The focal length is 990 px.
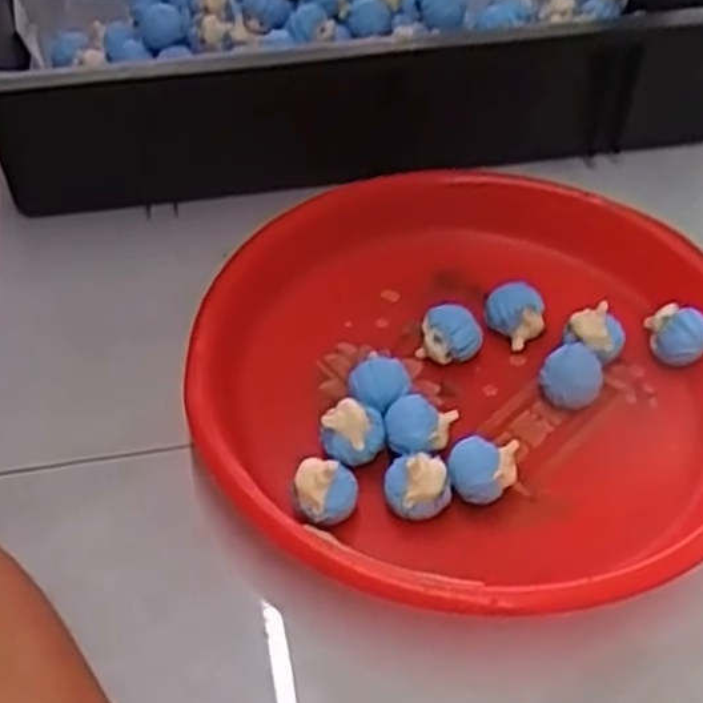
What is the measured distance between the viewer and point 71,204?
1.760 feet

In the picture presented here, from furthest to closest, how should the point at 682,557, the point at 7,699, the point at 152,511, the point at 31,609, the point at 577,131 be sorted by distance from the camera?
the point at 577,131 > the point at 152,511 > the point at 682,557 > the point at 31,609 > the point at 7,699

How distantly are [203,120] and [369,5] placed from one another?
0.600ft

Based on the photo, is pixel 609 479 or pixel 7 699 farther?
pixel 609 479

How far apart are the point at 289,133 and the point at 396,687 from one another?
0.972 feet

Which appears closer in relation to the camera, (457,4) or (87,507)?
(87,507)

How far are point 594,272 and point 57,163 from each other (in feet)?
0.938

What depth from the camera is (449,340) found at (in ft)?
1.492

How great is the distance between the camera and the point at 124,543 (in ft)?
1.339

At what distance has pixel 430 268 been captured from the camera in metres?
0.517

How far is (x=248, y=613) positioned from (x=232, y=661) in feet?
0.063

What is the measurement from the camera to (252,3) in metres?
0.636

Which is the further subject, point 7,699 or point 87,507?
point 87,507

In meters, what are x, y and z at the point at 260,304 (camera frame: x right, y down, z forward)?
(-0.044, -0.023, 0.475)

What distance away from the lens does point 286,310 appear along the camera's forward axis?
482 millimetres

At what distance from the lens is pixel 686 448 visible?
1.437 ft

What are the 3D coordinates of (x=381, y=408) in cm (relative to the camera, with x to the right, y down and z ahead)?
(1.3, 2.5, 42.9)

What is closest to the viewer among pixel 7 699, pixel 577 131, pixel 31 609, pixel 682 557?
pixel 7 699

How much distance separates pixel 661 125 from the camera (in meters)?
0.568

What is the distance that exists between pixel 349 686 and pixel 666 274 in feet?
0.813

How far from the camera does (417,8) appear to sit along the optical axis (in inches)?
25.07

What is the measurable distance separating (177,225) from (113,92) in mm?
99

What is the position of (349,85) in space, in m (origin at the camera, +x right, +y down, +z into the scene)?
(-0.001, -0.138, 0.515)
